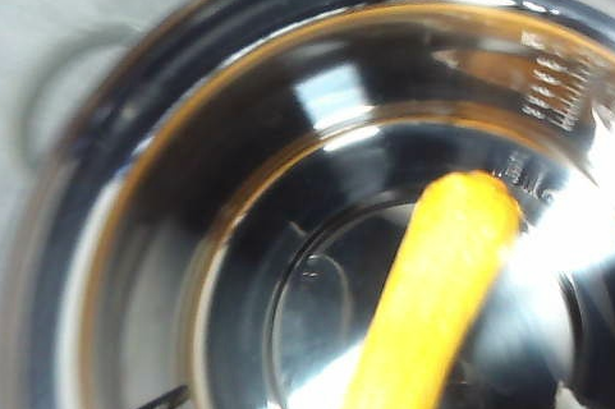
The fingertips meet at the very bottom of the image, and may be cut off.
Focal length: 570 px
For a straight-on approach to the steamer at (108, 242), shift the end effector 8.6 centimetres left and 1.9 centimetres up.
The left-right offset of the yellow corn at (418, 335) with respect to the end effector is 1.6 centimetres right.
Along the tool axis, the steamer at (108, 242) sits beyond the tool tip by 6.4 centimetres.
